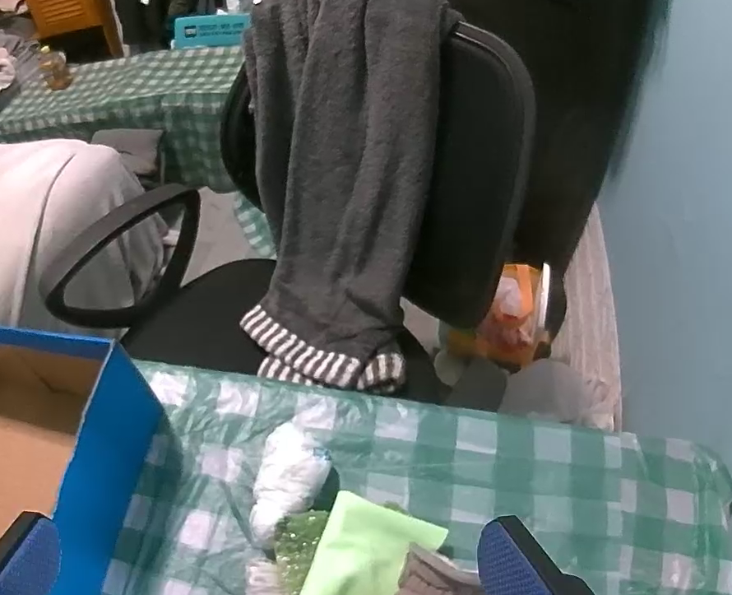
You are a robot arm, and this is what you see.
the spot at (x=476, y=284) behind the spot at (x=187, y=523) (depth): 206 millimetres.
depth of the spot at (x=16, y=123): 1485 millimetres.
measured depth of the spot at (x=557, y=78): 857 millimetres.
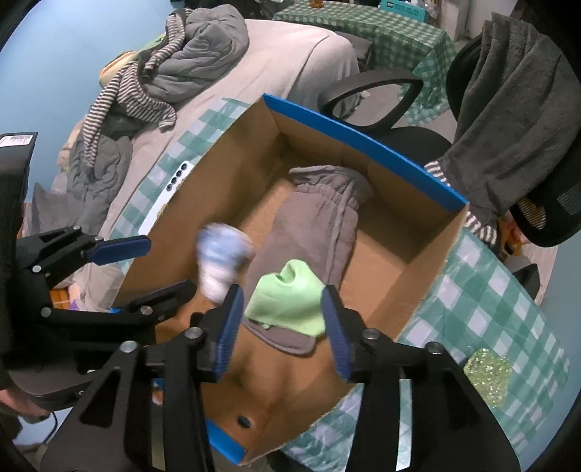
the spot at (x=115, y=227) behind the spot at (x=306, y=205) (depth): 141 millimetres.
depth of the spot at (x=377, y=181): 206 millimetres.
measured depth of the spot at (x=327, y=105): 412 millimetres.
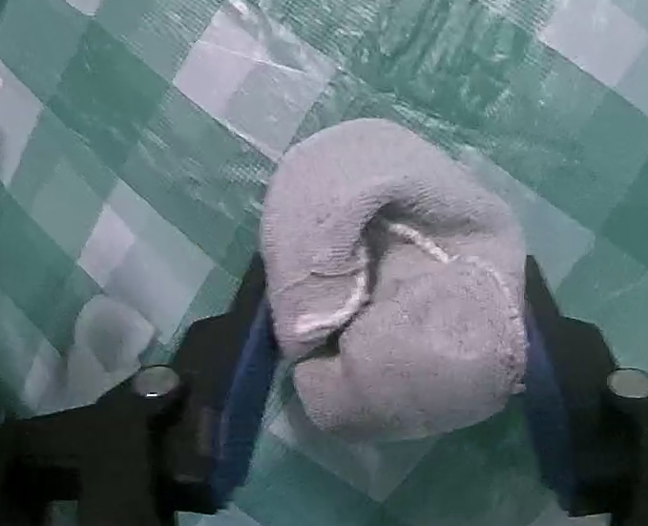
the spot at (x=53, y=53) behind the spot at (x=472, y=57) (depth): 30 millimetres.
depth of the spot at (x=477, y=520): 143 millimetres.
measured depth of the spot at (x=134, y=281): 156 millimetres.
